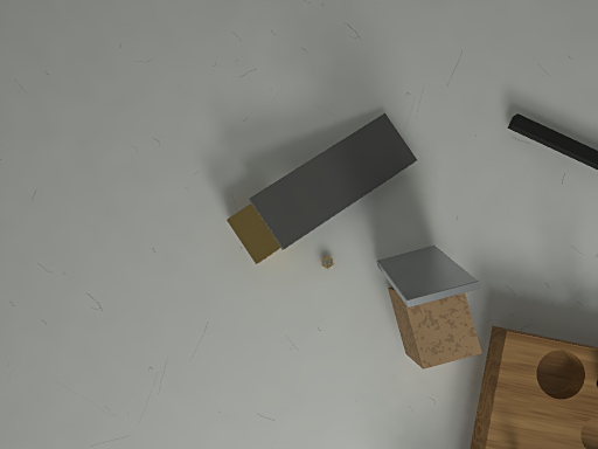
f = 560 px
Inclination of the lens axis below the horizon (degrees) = 87°
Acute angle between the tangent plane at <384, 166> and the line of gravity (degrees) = 79°
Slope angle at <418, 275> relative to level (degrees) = 73°
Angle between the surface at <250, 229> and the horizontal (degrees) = 0°
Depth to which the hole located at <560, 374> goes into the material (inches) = 0.8in
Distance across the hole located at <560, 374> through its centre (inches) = 1.6in
